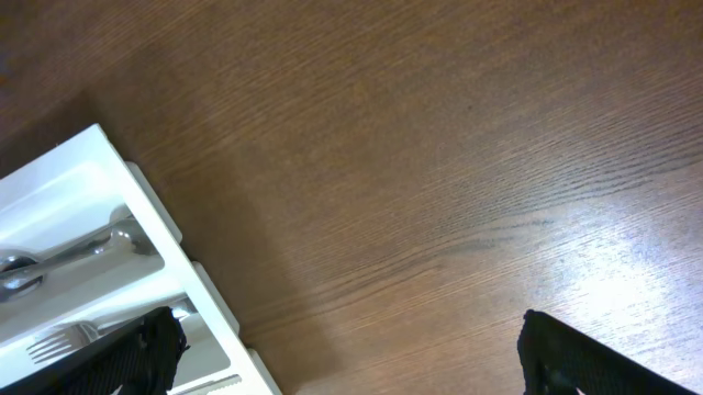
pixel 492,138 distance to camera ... 27.7 cm
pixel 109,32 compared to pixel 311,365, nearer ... Pixel 109,32
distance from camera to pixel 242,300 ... 35.1 cm
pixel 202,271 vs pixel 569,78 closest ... Pixel 569,78
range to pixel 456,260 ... 30.8 cm
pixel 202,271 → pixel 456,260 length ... 23.8 cm
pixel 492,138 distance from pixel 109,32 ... 33.0 cm
